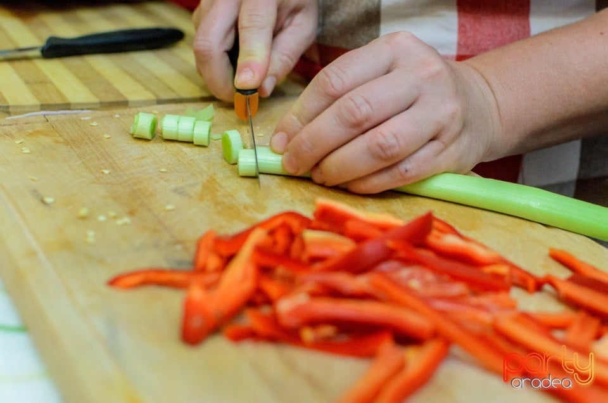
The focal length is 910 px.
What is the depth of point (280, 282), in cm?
41.5
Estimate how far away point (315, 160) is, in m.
0.500
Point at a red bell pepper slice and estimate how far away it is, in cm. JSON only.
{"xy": [351, 315], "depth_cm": 39.1}
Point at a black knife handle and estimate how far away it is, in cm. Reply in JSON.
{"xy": [112, 42], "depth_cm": 67.1}
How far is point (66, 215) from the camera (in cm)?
45.7
